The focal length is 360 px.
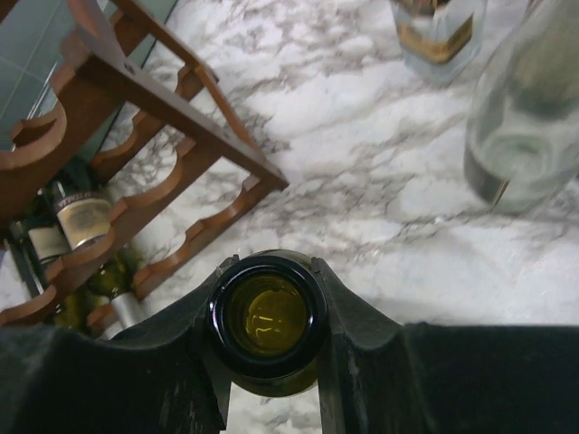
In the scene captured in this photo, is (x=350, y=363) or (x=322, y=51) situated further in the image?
(x=322, y=51)

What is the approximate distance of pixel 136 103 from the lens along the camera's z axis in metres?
0.235

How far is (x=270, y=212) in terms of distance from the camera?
433 mm

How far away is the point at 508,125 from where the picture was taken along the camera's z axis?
19.6 centimetres

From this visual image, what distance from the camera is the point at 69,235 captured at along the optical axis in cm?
45.2

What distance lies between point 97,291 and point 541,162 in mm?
482

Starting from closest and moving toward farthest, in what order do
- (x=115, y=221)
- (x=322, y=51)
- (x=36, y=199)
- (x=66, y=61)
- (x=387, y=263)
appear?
(x=66, y=61), (x=115, y=221), (x=387, y=263), (x=322, y=51), (x=36, y=199)

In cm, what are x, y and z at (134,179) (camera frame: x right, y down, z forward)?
(-24.3, -6.2, 54.3)

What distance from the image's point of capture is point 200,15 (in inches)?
21.80

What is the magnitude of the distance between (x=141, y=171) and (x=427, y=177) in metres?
0.410

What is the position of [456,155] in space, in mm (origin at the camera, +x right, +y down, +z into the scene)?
(166, -64, 357)

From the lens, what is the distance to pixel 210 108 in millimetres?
506

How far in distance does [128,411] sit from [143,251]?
0.489 meters

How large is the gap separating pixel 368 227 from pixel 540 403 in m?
0.356

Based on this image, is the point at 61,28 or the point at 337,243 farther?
the point at 61,28

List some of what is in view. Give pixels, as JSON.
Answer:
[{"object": "bottle", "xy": [270, 316]}]

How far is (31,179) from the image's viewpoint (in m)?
0.241

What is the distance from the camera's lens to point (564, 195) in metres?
0.312
